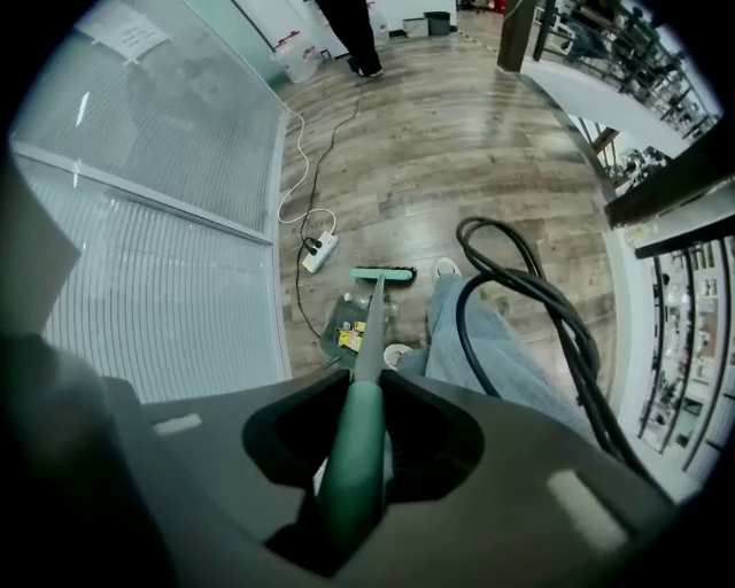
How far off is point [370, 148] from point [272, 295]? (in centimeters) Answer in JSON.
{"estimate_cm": 98.1}
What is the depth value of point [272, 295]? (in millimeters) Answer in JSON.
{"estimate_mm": 879}
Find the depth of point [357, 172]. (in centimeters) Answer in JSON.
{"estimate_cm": 83.2}
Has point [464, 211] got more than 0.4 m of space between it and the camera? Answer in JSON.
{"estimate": true}
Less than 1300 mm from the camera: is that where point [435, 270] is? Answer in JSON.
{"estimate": true}
